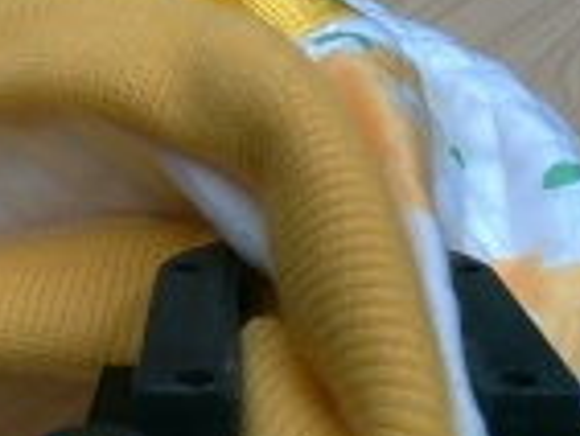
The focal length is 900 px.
<question>depth from camera for the garment at pixel column 39, row 39
[A] 0.052 metres [B] 0.098 metres [C] 0.184 metres</question>
<answer>[B]</answer>
<question>depth from camera for pixel column 405, row 224
[A] 0.058 metres [B] 0.088 metres</question>
<answer>[B]</answer>
<question>depth from camera for pixel column 285, row 232
[A] 0.087 metres [B] 0.157 metres</question>
<answer>[A]</answer>
<question>depth from camera for pixel column 96, row 187
[A] 0.072 metres [B] 0.115 metres</question>
<answer>[B]</answer>
<question>depth from camera for pixel column 528, row 51
[A] 0.563 metres [B] 0.324 metres [C] 0.979 metres</question>
<answer>[B]</answer>
<question>depth from camera for pixel column 240, row 355
[A] 0.086 metres [B] 0.023 metres [C] 0.044 metres</question>
<answer>[A]</answer>
<question>What's the camera depth reading for pixel column 224, row 92?
[A] 0.044 metres [B] 0.092 metres</question>
<answer>[B]</answer>
